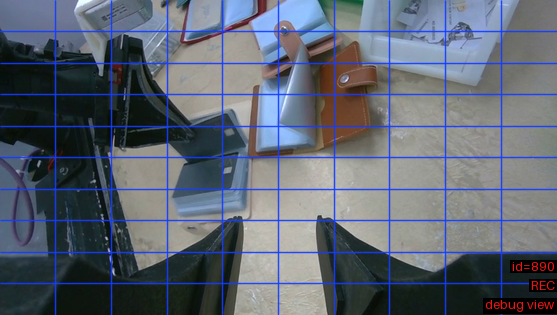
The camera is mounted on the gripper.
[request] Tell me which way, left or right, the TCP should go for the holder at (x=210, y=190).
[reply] left
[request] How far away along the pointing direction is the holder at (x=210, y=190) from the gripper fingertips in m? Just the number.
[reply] 0.14
